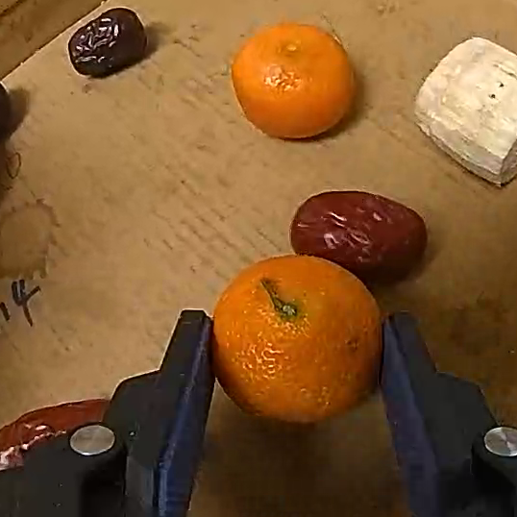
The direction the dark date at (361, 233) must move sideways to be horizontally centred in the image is left.
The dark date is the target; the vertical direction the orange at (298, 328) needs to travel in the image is up.
